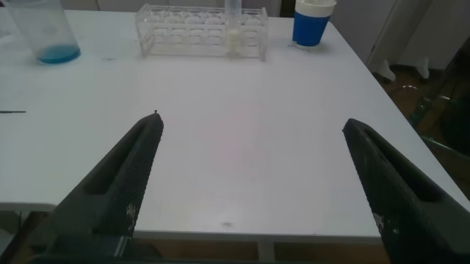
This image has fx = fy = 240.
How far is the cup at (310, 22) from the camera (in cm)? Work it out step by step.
Physical size ≈ 6.2 cm
Edges: (294, 21), (326, 24)
Apparent size = √((326 - 294)² + (24 - 21)²) = 32 px
Distance from the camera = focal length × physical size / apparent size = 240 × 6.2 / 32 = 46.5 cm
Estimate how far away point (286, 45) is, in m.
0.517
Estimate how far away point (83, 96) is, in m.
0.369
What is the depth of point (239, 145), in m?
0.305
